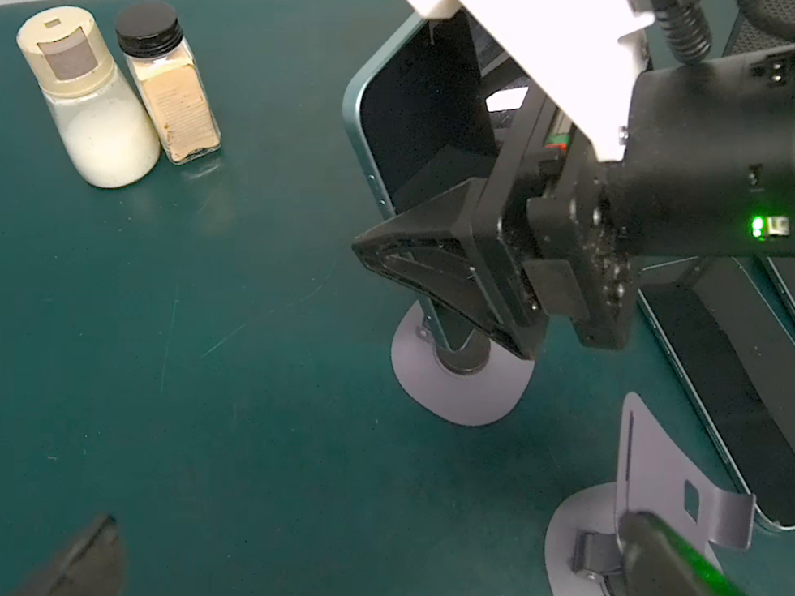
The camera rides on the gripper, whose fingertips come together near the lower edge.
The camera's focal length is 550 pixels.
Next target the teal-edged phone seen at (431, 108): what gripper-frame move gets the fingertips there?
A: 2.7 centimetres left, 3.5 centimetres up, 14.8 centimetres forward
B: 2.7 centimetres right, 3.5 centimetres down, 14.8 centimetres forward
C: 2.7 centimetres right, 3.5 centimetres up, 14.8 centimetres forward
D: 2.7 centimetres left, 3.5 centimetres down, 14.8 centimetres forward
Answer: C
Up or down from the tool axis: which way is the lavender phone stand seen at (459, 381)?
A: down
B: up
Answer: A
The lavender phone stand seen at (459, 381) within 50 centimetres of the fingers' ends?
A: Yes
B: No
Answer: A
